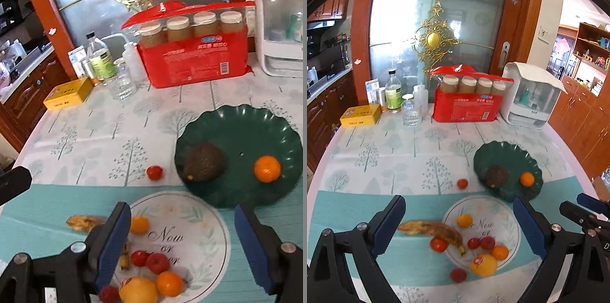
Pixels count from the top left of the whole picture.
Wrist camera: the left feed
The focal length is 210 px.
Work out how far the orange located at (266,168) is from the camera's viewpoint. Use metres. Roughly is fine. Looks like 0.32 metres.
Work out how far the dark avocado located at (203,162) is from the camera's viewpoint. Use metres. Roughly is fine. Looks like 0.33 metres.
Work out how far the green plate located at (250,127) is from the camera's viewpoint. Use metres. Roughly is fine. Looks like 0.41 metres.
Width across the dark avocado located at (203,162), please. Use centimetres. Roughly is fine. Maybe 7 centimetres.
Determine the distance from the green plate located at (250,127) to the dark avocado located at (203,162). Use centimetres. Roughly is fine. I get 15 centimetres.
